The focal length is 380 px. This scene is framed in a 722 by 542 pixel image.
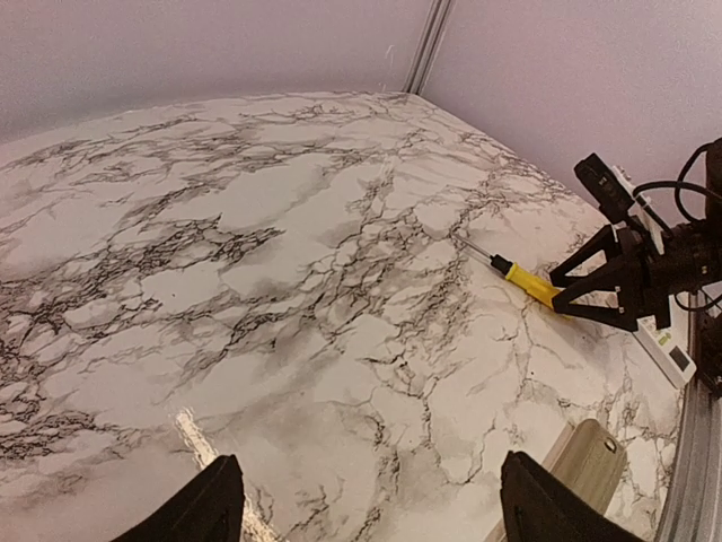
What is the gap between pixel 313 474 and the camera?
0.580ft

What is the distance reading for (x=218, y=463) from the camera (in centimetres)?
8.4

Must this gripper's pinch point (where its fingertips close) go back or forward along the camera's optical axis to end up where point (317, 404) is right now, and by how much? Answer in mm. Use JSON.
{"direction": "forward", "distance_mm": 115}

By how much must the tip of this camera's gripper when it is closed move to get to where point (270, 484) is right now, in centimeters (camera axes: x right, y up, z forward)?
(-5.0, -4.9, 7.4)

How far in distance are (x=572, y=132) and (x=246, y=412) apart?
0.71 metres

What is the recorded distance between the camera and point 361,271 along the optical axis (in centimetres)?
30.1

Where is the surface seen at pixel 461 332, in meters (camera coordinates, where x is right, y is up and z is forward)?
(0.071, -0.040, 0.282)

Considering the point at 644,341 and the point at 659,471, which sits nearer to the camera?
the point at 659,471

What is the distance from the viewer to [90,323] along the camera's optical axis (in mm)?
196

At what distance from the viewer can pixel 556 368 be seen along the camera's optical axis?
0.916 ft

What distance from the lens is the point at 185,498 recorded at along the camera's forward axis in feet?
0.22

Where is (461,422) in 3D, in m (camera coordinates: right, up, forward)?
(0.059, -0.090, 0.223)

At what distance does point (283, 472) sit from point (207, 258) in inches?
6.47

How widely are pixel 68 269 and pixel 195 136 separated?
24.2cm

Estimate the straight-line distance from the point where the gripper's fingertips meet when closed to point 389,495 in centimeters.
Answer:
10.5

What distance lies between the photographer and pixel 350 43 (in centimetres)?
62.6

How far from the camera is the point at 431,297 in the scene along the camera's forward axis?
0.30 meters

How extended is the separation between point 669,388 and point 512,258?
22.6cm

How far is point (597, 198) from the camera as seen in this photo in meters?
0.25

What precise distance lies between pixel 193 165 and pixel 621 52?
704mm

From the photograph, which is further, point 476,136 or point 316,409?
point 476,136

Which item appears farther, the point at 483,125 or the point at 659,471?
the point at 483,125

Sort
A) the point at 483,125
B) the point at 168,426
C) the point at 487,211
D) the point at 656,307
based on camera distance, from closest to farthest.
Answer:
1. the point at 168,426
2. the point at 656,307
3. the point at 487,211
4. the point at 483,125

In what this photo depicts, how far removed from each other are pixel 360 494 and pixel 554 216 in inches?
18.68

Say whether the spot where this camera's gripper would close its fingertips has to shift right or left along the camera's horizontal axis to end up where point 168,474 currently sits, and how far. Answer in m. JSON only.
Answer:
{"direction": "left", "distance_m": 0.099}

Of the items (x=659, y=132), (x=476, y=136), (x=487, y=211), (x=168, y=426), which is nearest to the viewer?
(x=168, y=426)

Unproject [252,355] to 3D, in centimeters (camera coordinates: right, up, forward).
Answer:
(-7.0, -4.6, 21.9)
